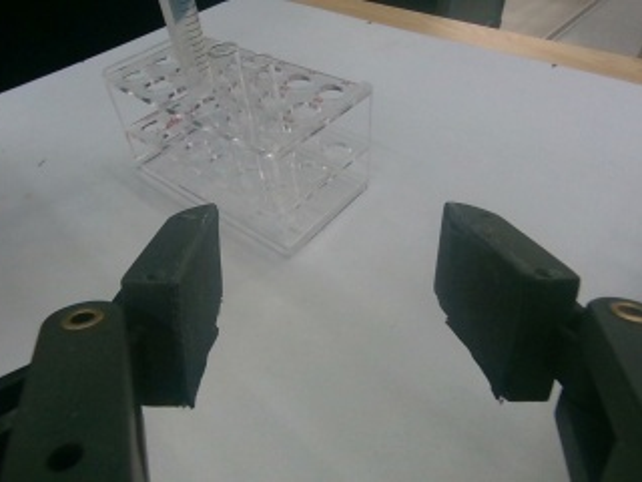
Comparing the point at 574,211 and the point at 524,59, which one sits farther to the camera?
the point at 524,59

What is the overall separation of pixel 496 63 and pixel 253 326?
336 mm

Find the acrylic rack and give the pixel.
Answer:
[275, 151]

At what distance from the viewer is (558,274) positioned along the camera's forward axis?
7.6cm

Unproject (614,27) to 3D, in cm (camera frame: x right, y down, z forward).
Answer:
(136.8, -99.9, 209.5)

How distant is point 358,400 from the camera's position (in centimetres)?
19.4

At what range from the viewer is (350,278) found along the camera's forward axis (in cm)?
24.1

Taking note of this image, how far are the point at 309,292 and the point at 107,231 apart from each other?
14.1 cm

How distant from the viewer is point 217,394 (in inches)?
7.78

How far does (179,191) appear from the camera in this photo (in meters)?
0.298

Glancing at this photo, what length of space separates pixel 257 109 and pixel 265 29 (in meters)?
0.308

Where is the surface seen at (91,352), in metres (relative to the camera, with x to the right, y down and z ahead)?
(-0.033, 0.016, 0.061)

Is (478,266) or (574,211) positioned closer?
(478,266)

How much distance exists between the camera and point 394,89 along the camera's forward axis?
0.383 meters

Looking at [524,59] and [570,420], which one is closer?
[570,420]

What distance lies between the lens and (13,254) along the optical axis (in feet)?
0.867

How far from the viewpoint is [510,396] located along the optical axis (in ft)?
0.273

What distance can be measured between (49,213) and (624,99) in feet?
1.440
